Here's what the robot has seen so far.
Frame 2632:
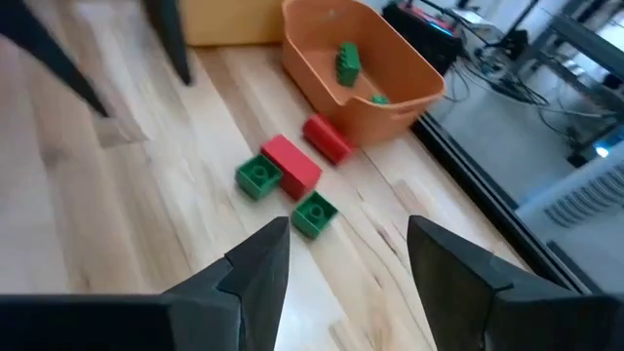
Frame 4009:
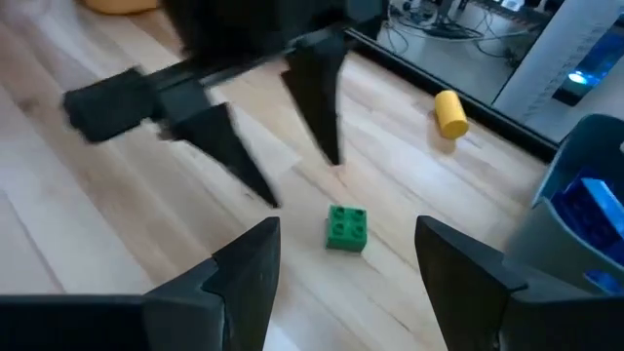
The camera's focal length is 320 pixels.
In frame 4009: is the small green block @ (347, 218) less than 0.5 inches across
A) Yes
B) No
B) No
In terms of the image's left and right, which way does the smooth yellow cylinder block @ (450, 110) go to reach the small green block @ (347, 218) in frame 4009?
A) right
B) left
B) left
